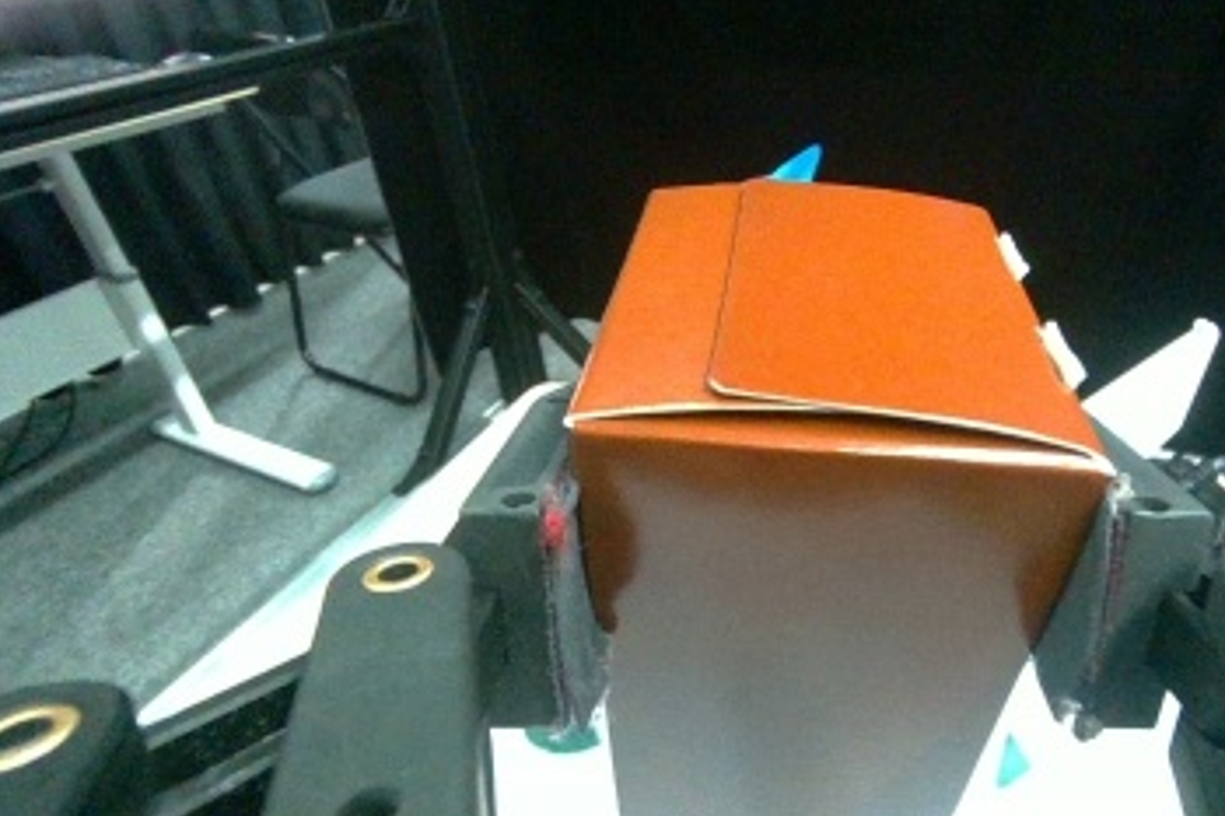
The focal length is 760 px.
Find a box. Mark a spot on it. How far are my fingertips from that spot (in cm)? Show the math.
Where the fingertips would meet: pixel (797, 458), depth ≈ 11.2 cm
Box: pixel (845, 474), depth ≈ 7.7 cm
Ahead = object depth - fingertip depth = 7.7 - 11.2 = -3.5 cm
Right of the fingertips ≈ 0.1 cm
Down from the fingertips ≈ 0.0 cm
Straight-line distance = √(ahead² + right² + down²) = √((-3.5)² + 0.1² + 0.0²) = 3.5 cm
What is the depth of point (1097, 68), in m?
0.93
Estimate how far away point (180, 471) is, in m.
1.56
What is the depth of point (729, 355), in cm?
8.4
